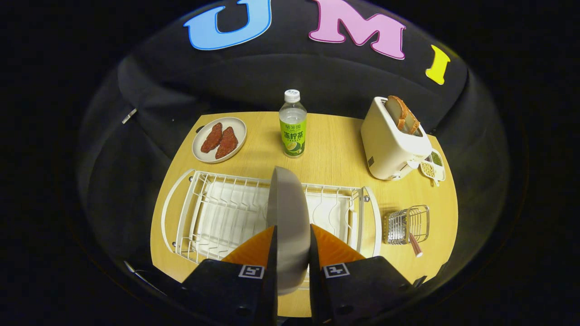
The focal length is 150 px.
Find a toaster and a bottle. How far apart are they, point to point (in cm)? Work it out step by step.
Toaster: at (392, 142), depth ~ 26.0 cm
Bottle: at (292, 124), depth ~ 29.0 cm
Offset across the image ~ 21.4 cm
Depth offset = 29.0 - 26.0 = 3.0 cm
Straight-line distance = sqrt(offset across the image**2 + depth offset**2) = sqrt(21.4**2 + 3.0**2) = 21.6 cm
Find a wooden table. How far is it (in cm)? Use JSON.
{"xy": [335, 150], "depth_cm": 42.9}
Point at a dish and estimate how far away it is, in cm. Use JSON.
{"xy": [219, 139], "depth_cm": 43.2}
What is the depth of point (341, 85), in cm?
42.6
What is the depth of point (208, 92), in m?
0.441
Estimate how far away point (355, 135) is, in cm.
45.7
